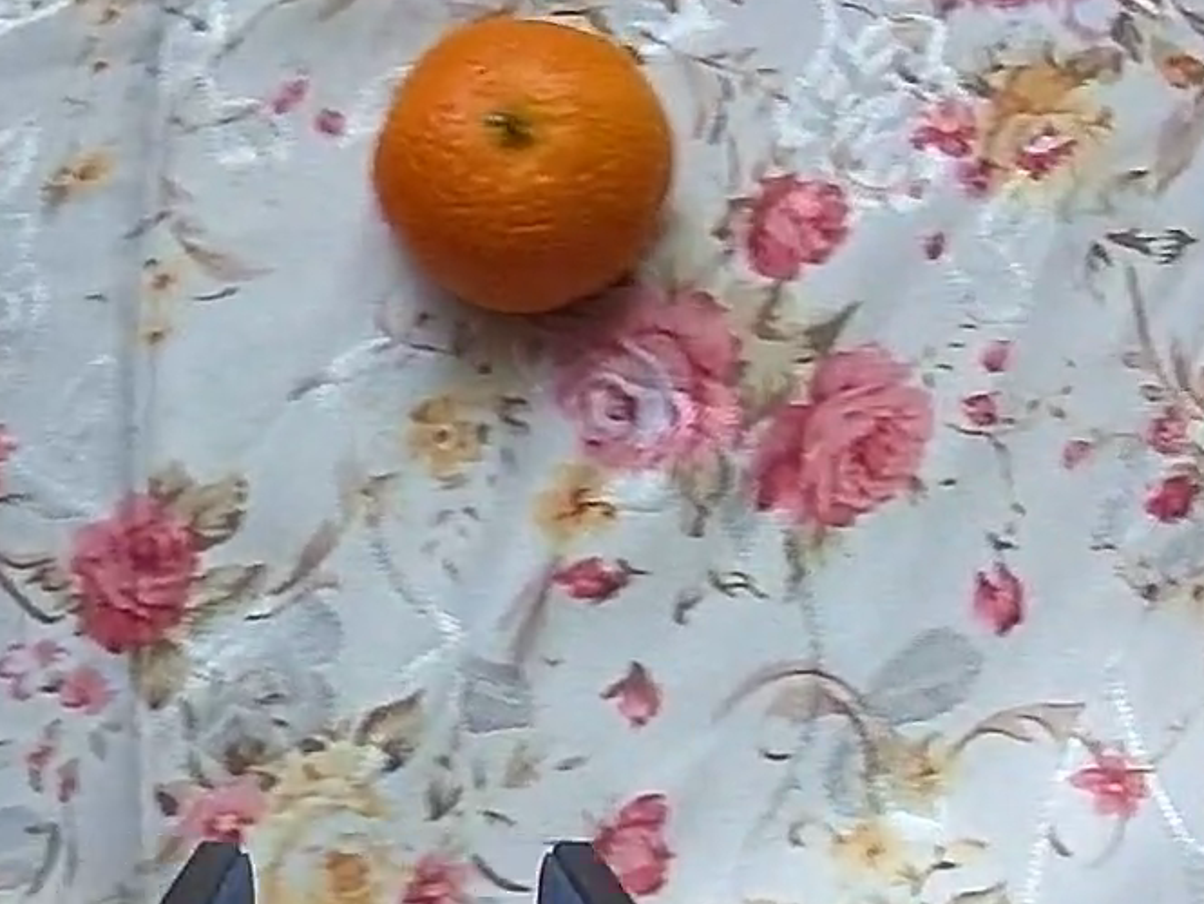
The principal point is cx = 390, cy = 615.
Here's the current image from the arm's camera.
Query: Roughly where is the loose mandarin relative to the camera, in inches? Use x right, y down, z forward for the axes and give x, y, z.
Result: 0.6, -1.9, 6.5
